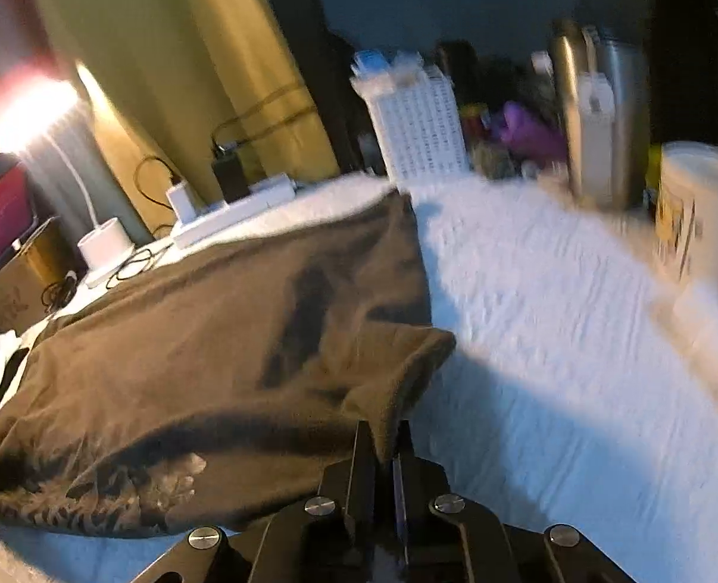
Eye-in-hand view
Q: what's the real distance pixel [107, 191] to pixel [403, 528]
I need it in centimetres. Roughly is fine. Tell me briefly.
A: About 67 centimetres, straight-line.
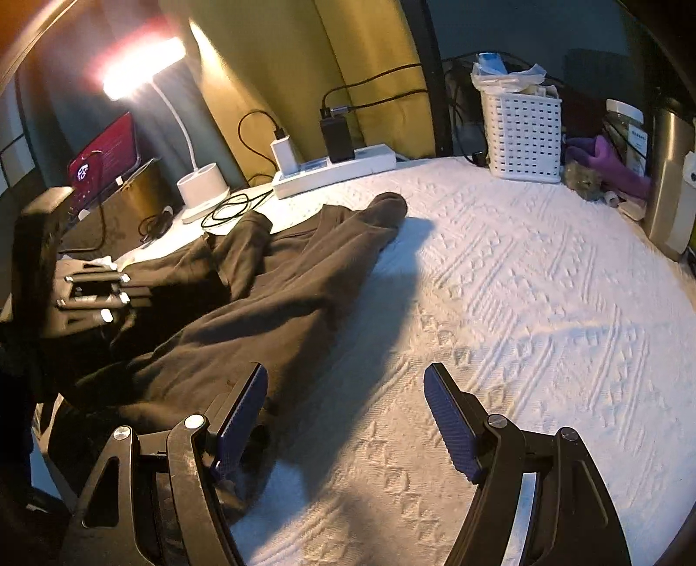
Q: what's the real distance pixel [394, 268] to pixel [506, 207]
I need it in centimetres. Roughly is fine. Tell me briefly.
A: About 15 centimetres, straight-line.
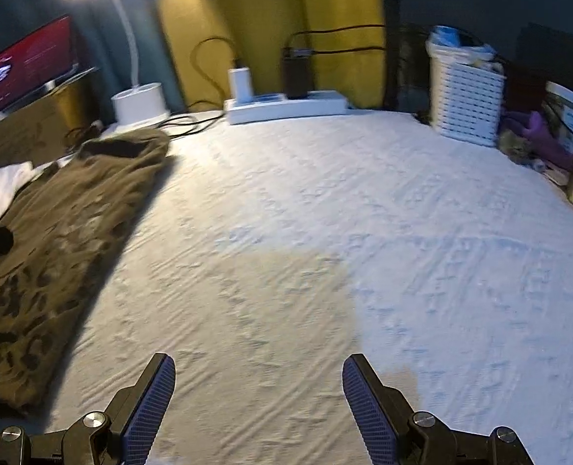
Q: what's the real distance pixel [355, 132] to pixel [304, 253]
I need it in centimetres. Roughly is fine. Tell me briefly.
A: About 25 centimetres, straight-line.
